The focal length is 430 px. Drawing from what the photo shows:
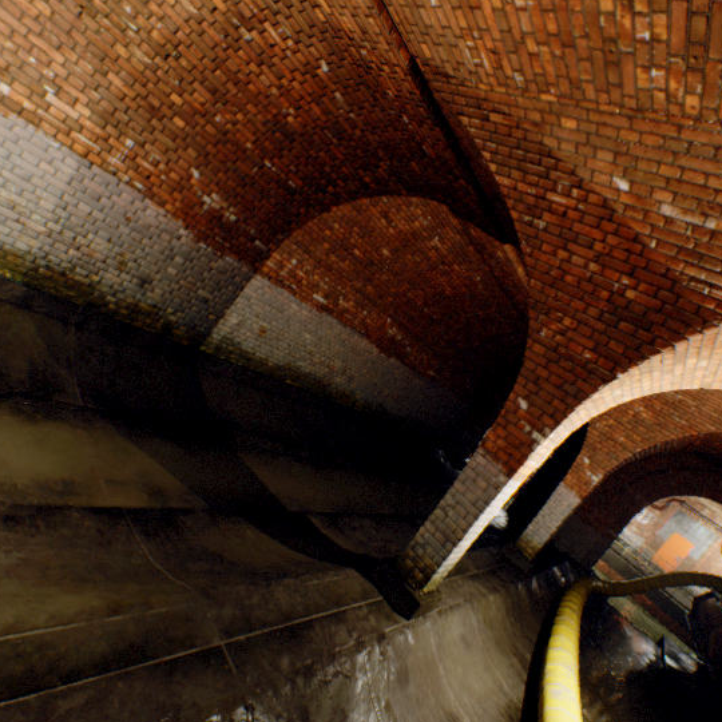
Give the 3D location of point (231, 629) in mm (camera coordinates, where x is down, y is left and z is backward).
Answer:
(1862, 891, -2931)

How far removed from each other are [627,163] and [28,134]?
5.67 metres

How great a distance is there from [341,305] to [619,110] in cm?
612

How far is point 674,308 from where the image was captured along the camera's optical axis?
3308mm

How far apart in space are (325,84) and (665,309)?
4272mm

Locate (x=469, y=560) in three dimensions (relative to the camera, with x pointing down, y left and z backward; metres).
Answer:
(3.32, -1.81, -6.90)

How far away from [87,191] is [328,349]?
16.0ft

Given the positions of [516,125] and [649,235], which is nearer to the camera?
[649,235]

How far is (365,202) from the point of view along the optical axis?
6.87 meters

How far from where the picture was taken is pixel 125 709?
2.12 meters

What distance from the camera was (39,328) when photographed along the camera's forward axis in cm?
528

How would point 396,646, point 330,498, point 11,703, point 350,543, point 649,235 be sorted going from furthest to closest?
point 330,498
point 350,543
point 396,646
point 649,235
point 11,703

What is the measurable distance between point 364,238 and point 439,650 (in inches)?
243

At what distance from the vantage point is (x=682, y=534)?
71.6ft

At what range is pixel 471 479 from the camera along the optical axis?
14.7 ft

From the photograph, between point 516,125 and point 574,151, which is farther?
point 516,125

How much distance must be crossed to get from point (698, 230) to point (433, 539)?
11.8ft

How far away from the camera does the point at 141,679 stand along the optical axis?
2.29 metres

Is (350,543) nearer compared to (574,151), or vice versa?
(574,151)

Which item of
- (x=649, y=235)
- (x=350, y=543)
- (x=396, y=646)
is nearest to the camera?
(x=649, y=235)

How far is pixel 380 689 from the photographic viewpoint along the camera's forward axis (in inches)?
136

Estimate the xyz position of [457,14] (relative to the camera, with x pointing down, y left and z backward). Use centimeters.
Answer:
(-243, -68, -307)

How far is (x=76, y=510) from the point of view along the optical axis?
3.53 metres
